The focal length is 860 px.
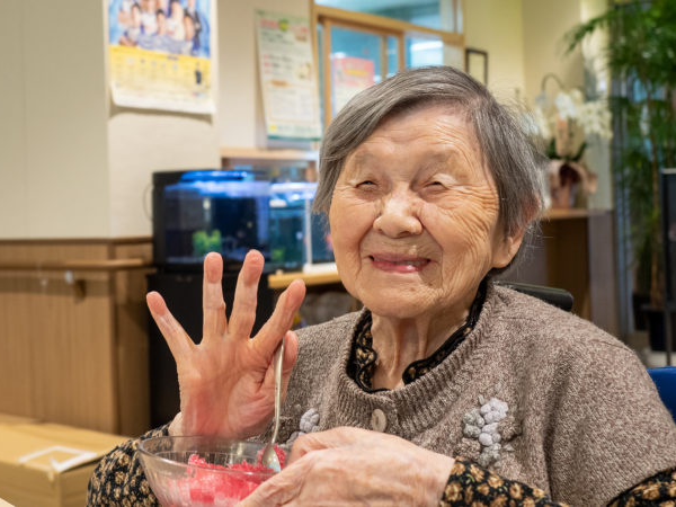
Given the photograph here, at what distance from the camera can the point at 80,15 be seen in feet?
10.4

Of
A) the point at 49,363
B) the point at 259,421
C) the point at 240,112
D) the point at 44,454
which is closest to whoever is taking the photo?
the point at 259,421

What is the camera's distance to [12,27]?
3.41 m

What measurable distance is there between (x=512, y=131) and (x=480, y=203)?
13cm

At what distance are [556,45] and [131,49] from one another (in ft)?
14.0

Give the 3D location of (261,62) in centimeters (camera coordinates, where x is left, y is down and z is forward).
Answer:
(39, -98, 441)

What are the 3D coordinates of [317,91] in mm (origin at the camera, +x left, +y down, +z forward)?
(114, -881, 4703)

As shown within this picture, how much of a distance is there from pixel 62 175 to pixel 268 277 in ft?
2.94

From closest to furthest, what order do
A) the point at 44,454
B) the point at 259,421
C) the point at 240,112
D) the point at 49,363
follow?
the point at 259,421, the point at 44,454, the point at 49,363, the point at 240,112

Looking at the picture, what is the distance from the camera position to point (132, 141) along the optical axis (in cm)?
324

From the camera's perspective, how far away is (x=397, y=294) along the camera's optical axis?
3.88 ft

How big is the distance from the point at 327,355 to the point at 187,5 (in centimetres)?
243

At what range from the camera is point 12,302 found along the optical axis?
354 centimetres

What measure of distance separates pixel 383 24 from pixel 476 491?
4.76 metres

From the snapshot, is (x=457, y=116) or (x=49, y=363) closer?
(x=457, y=116)

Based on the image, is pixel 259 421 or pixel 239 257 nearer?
pixel 259 421

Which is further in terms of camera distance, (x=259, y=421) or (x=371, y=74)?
(x=371, y=74)

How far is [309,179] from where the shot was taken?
4.76 meters

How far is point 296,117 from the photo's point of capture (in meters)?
4.58

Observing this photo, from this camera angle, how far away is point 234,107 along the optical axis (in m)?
4.32

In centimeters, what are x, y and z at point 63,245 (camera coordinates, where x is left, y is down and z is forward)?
(107, -3, 332)

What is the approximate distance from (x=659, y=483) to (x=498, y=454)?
200 mm

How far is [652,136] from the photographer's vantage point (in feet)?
19.5
